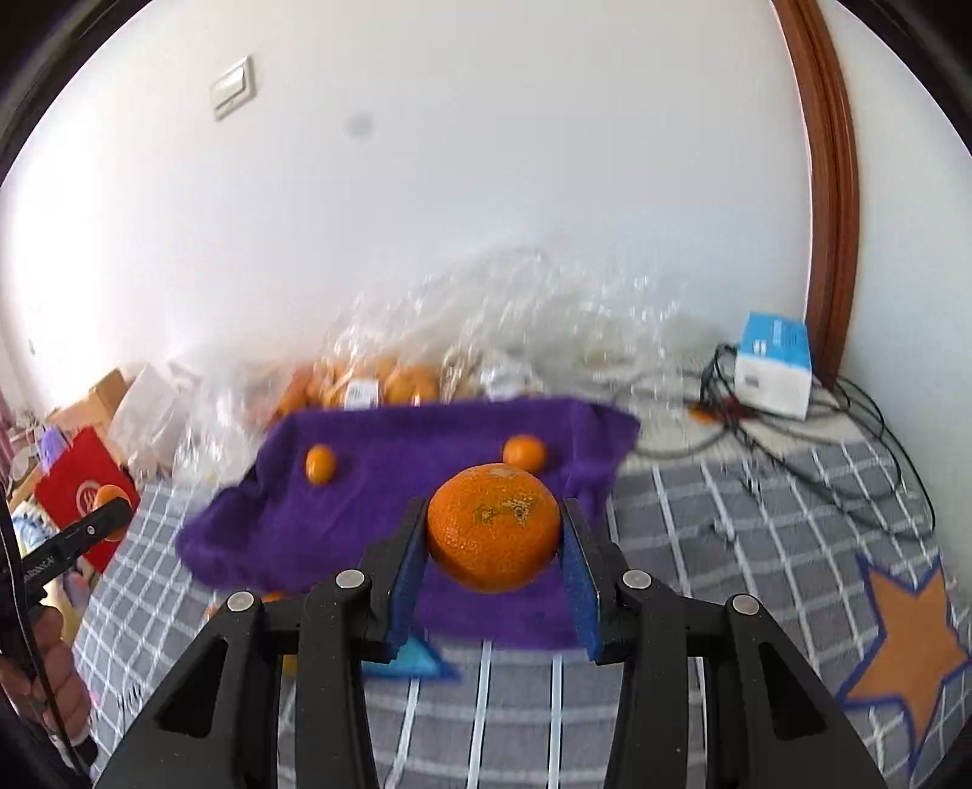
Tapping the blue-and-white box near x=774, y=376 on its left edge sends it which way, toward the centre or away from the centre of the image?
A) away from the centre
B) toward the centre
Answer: A
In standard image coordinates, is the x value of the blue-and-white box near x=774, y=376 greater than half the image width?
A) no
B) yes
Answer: B
